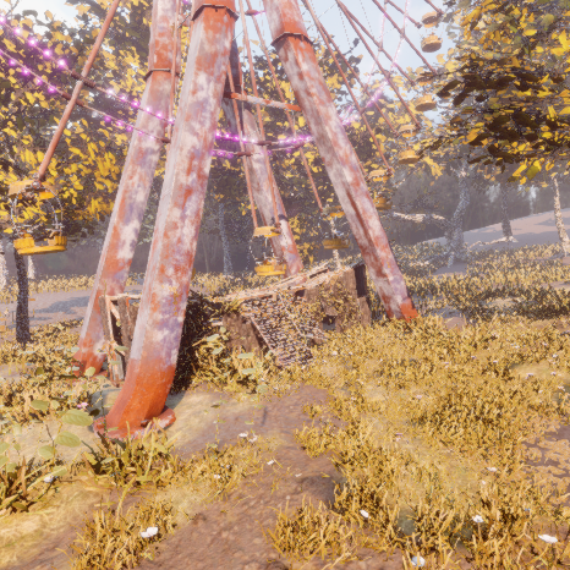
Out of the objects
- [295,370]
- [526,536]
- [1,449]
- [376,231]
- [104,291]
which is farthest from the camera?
[376,231]

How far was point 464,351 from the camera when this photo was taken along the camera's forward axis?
16.4 m

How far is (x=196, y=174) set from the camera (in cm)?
1437

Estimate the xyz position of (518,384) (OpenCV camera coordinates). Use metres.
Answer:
(7.40, 3.15, 12.45)

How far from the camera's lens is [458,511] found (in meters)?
6.87

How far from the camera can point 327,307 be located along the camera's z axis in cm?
2131

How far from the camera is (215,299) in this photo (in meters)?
17.4

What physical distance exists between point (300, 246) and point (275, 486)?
3516 cm

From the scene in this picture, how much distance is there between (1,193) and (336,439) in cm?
1915

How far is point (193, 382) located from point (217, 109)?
11.0 meters

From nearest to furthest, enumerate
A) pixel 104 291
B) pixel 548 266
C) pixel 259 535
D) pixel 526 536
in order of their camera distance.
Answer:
pixel 526 536
pixel 259 535
pixel 104 291
pixel 548 266

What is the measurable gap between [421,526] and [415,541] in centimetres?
34

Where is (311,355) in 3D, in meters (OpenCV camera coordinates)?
(1.17, 3.10, 17.44)

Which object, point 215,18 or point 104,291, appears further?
point 104,291

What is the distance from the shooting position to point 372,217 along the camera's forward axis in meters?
20.4

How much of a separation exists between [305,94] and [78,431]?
1723 centimetres

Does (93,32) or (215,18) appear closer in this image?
(215,18)

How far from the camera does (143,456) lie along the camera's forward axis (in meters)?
9.11

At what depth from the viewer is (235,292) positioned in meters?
22.1

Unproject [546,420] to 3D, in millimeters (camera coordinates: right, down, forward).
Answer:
(7326, 3776, 11010)

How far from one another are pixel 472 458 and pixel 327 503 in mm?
3893

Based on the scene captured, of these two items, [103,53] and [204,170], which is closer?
[204,170]

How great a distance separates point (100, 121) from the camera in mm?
44074
